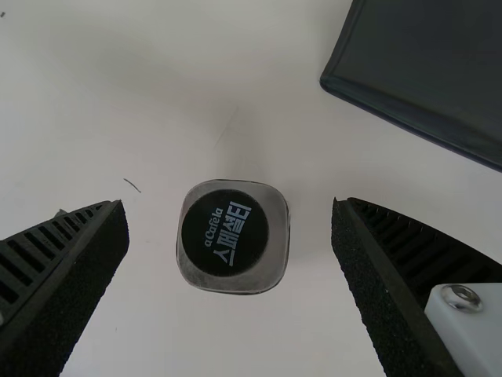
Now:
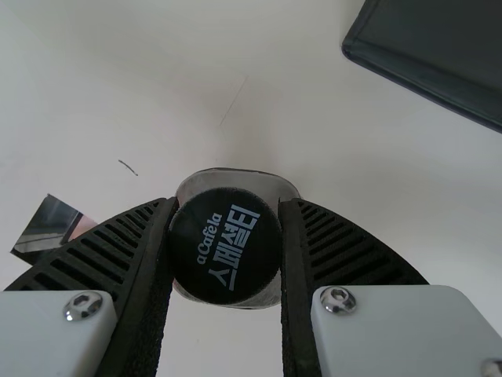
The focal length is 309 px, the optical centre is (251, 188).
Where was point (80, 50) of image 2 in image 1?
[92, 83]
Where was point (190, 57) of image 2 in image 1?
[189, 90]
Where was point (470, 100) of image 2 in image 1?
[430, 126]
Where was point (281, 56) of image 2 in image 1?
[268, 89]
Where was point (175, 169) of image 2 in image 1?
[174, 187]
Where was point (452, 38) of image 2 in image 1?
[407, 76]
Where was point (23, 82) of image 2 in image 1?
[41, 110]
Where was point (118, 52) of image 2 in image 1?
[125, 85]
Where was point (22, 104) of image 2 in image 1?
[38, 130]
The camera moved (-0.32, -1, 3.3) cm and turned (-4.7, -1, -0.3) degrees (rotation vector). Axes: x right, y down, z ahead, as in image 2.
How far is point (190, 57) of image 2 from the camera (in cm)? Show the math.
Match in image 1: (189, 90)
Lens distortion: small
With the camera's turn undone = (189, 90) rotated by (4.7, 1, 0.3) degrees = (193, 61)
Disparity in y = 61 − 57 = 4 px, too small to triangulate
Estimated depth ≈ 28.0 cm
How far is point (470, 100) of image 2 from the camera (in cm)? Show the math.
Match in image 1: (430, 126)
Lens distortion: small
With the camera's turn undone = (430, 126) rotated by (4.7, 1, 0.3) degrees = (441, 99)
Disparity in x = 441 − 470 = -29 px
Pixels from centre = 441 − 251 = 190 px
Depth = (focal length × move right − pixels from centre × move ahead) ÷ disparity = (309 × (-0.32) − 190 × 3.3) ÷ (-29) = (-98.88 − 627) ÷ (-29) = -725.88 ÷ (-29) = 25.0 cm
